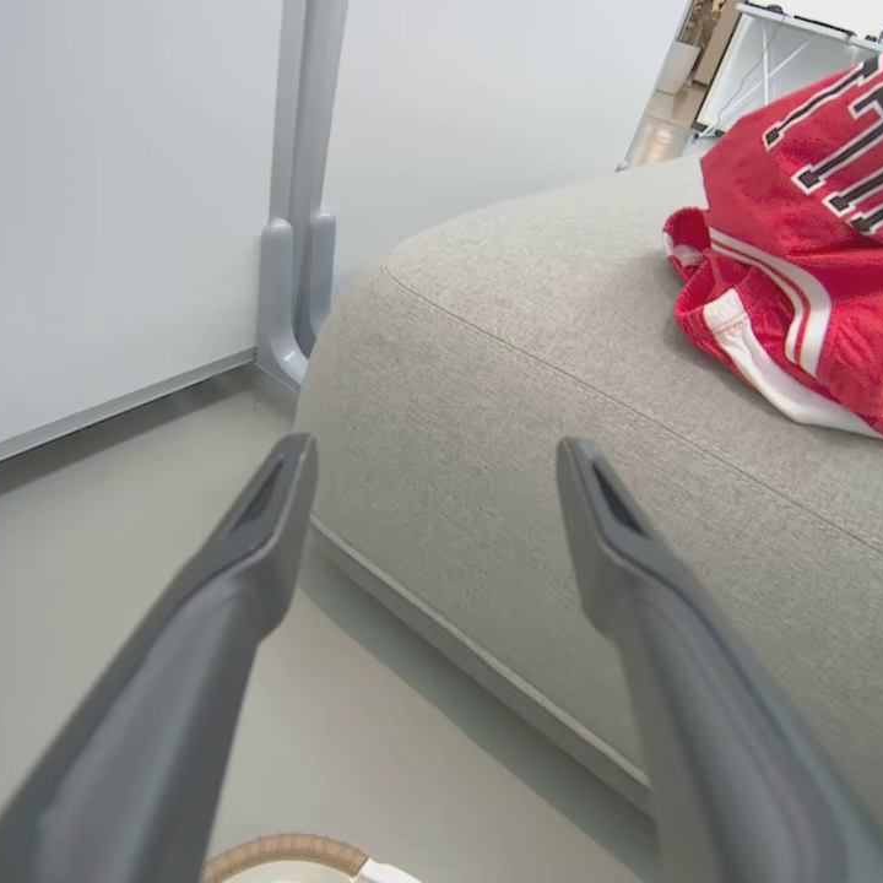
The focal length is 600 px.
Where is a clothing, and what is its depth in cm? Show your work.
Position in the image: (845, 253)
Edge pixels: (833, 75), (875, 435)
Span in the image = √((875 - 833)² + (435 - 75)²) = 362 px
True span ≈ 18.4 cm
Distance = focal length · true span / span in the image = 600 · 18.4 / 362 = 30.5 cm
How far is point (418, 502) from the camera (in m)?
0.408
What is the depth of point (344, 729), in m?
0.482
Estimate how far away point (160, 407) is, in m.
0.726
